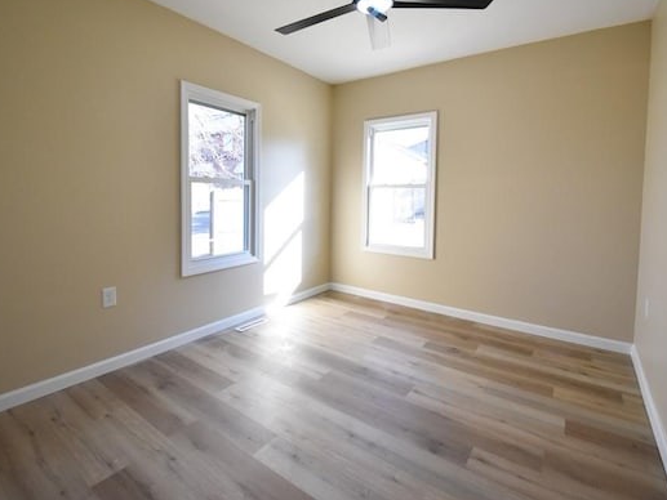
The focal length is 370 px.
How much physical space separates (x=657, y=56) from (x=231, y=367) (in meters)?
3.67

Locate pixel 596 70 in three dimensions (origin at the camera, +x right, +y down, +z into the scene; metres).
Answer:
(2.08, -1.43, 3.04)

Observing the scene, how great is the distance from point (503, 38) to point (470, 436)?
122 inches

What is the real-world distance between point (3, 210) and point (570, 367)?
3802 millimetres

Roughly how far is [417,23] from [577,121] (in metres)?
1.54

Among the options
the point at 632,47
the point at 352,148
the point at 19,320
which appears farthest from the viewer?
the point at 352,148

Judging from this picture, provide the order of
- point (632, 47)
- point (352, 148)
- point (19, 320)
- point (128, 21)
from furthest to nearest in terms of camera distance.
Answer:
point (352, 148)
point (632, 47)
point (128, 21)
point (19, 320)

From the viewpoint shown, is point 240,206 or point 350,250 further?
point 350,250

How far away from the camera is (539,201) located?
3339 mm

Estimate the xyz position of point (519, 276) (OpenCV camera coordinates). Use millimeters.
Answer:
(1697, 239, 3498)

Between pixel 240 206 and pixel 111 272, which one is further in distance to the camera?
pixel 240 206

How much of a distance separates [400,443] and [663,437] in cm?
127

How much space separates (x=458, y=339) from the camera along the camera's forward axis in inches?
128

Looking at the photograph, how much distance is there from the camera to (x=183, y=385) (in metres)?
2.32

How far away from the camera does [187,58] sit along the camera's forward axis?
9.17 feet

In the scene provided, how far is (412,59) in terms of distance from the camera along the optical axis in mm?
3650

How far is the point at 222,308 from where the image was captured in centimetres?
332

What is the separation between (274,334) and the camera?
10.6 ft

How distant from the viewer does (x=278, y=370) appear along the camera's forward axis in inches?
101

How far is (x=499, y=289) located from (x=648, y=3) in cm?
235

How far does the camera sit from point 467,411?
217 cm

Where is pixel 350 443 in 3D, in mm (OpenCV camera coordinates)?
(78, 961, 1848)

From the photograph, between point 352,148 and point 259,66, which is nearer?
point 259,66
